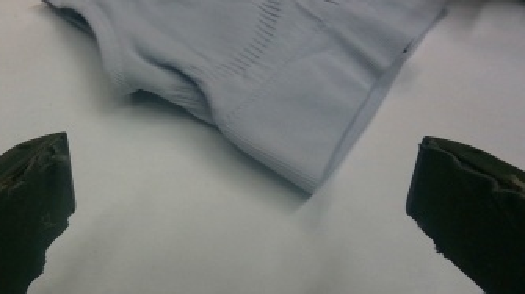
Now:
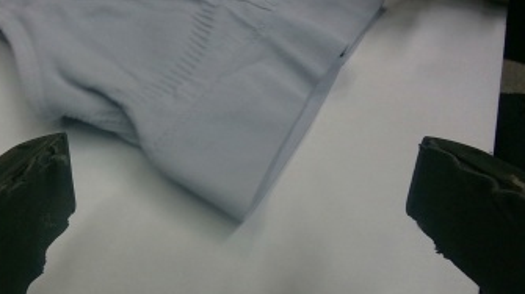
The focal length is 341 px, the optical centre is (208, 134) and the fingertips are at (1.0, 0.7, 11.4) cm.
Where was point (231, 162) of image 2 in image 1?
[300, 140]
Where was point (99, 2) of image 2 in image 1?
out of view
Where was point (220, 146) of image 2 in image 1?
[288, 124]
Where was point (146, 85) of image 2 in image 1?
[217, 65]
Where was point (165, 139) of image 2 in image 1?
[237, 113]
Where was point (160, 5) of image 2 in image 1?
out of view
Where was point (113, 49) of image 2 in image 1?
[184, 33]
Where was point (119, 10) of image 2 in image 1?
out of view
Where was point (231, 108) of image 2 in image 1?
[297, 91]
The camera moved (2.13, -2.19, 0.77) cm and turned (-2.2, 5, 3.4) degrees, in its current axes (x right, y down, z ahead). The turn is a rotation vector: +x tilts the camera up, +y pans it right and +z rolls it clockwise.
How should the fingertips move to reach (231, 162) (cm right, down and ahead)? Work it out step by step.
In image 1: (300, 140)
Lens distortion: small
Corrected for the turn = (300, 140) rotated by (2.2, -5, -3.4) degrees = (269, 122)
Parallax in y = 122 - 162 = -40 px
Pixels from centre = 122 - 134 = -12 px
Depth = (focal length * move down - pixels from centre * move ahead) / parallax = (341 * (-2.19) - (-12) * 0.77) / (-40) = (-746.79 - (-9.24)) / (-40) = -737.55 / (-40) = 18.4 cm
Right of the camera = (x - centre x) * depth / focal length = (231 - 208) * 18.4 / 341 = 1.2 cm
Down from the camera = (y - centre y) * depth / focal length = (162 - 134) * 18.4 / 341 = 1.5 cm
From the fingertips = (right, down, depth) - fingertips = (1.2, 1.5, 18.4) - (1.0, 0.7, 11.4) = (0.2, 0.8, 7.0) cm
Would closing now pinch that exact spot? no
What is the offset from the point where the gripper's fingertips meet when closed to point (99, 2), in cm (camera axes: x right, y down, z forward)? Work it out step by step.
In image 1: out of view, so can't triangulate
Depth by eye: about 25.1 cm
Right of the camera = (x - centre x) * depth / focal length = (99 - 208) * 25.1 / 341 = -8.0 cm
Down from the camera = (y - centre y) * depth / focal length = (2 - 134) * 25.1 / 341 = -9.7 cm
From the fingertips = (right, down, depth) - fingertips = (-8.0, -9.7, 25.1) - (1.0, 0.7, 11.4) = (-9.0, -10.4, 13.7) cm
Would closing now pinch that exact spot? no
